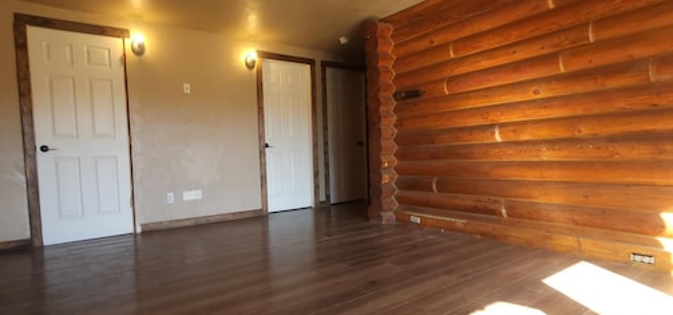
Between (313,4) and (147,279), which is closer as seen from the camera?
(147,279)

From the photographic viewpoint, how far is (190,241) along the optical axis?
3402 mm

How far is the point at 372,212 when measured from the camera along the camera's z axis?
432cm

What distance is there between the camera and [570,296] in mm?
2115

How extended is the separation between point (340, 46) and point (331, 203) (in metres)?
2.27

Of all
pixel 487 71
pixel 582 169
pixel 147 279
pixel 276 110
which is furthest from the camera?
pixel 276 110

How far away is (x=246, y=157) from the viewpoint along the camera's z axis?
4667 millimetres

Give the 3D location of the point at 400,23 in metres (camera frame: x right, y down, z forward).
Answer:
(0.67, -1.44, 4.13)

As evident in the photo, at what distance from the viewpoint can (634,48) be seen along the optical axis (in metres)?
2.67

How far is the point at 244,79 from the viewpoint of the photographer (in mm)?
4624

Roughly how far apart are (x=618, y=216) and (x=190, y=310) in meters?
2.92

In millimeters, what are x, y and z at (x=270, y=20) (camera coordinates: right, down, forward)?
(-735, -1500, 4069)

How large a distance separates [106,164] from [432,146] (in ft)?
11.1

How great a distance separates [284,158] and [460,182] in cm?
236

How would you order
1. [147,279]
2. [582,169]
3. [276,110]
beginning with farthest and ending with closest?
[276,110]
[582,169]
[147,279]

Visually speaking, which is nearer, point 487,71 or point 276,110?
point 487,71

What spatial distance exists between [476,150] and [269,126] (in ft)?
8.46

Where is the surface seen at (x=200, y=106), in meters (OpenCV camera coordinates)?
(-1.63, -0.60, 4.27)

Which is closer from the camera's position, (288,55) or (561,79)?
(561,79)

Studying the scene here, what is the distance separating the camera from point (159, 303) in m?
1.98

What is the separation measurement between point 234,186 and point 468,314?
10.9ft

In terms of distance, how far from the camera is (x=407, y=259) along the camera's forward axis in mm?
2806

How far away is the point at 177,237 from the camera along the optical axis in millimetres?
3570
